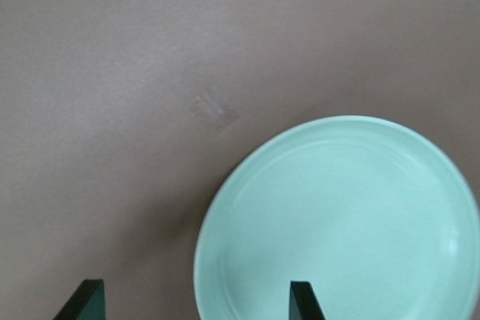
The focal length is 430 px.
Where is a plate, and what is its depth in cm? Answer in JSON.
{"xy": [343, 241], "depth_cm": 30.0}
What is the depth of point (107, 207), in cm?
28.1
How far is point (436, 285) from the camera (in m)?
0.306
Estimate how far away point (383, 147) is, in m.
0.291
